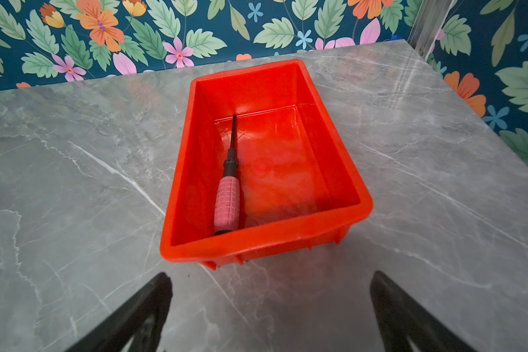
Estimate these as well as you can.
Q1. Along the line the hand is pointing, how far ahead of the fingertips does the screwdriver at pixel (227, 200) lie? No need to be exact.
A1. 8 cm

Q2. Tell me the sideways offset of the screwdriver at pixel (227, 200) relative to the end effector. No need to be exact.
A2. 3 cm to the left

